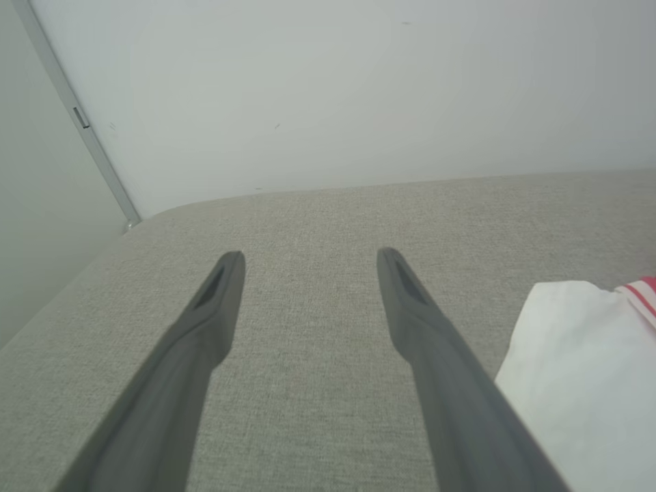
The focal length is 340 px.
closer to camera (the point at (184,268) vs the point at (250,340)): the point at (250,340)
closer to camera (the point at (339,109) vs the point at (611,398)): the point at (611,398)
closer to camera (the point at (653,262) vs the point at (288,113)): the point at (653,262)
camera range to the point at (309,84): 499 mm
distance between the point at (653,262) and the point at (339,109): 424 mm
straight-line distance the point at (184,268) to the point at (611,398): 312 mm
direct distance the point at (309,84)–the point at (250,340): 416 mm
